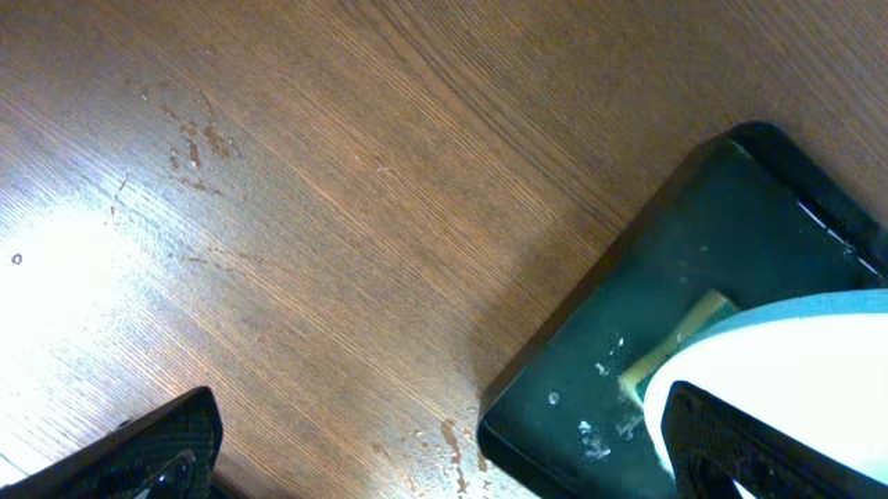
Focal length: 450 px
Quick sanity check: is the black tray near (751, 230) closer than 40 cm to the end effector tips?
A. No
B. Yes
B. Yes
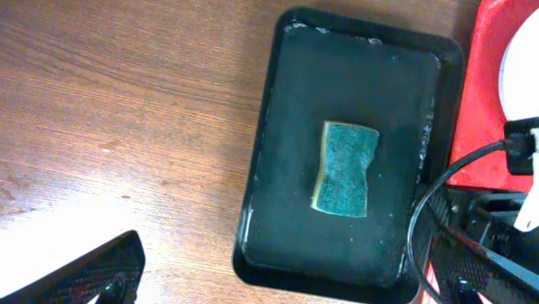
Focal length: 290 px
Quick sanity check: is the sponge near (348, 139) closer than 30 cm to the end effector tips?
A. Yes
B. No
A. Yes
